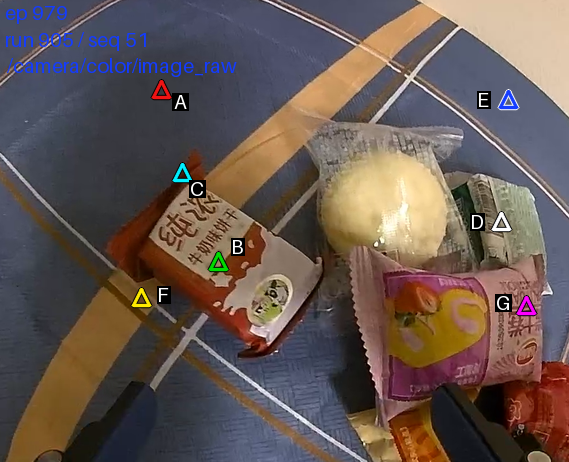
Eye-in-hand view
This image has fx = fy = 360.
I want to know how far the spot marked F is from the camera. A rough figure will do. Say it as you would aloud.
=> Fourteen centimetres.
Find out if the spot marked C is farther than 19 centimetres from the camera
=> Nope.
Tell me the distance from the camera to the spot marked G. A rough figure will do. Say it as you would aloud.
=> Twelve centimetres.
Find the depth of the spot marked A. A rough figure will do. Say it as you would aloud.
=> Nineteen centimetres.
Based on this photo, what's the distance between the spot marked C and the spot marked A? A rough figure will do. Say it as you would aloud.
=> Eight centimetres.
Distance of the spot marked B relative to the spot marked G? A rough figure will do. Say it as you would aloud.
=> Thirteen centimetres.
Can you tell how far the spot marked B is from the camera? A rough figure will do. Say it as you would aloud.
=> Thirteen centimetres.
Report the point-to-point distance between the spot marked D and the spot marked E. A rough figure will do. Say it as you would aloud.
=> Seventeen centimetres.
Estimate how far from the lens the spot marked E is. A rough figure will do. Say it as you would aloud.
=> Twenty-five centimetres.
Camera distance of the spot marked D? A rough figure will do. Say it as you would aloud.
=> Sixteen centimetres.
